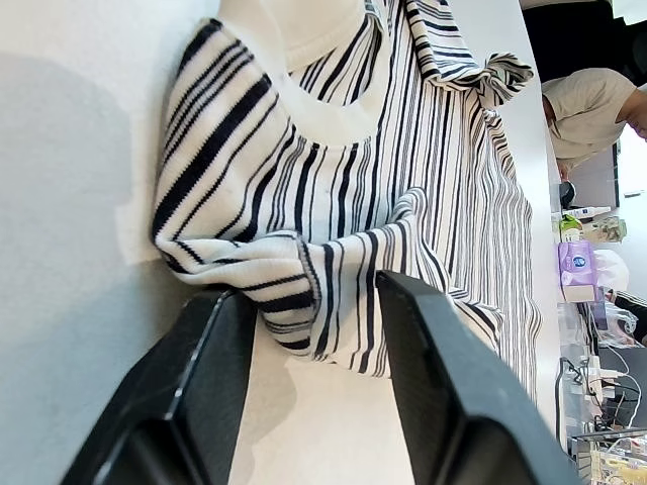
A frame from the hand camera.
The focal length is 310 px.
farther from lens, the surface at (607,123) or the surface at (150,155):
surface at (607,123)
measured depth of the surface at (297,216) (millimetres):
113
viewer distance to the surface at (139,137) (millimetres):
82
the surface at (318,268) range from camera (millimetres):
95
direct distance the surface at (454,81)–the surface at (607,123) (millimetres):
1580
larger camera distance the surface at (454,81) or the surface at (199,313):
surface at (454,81)
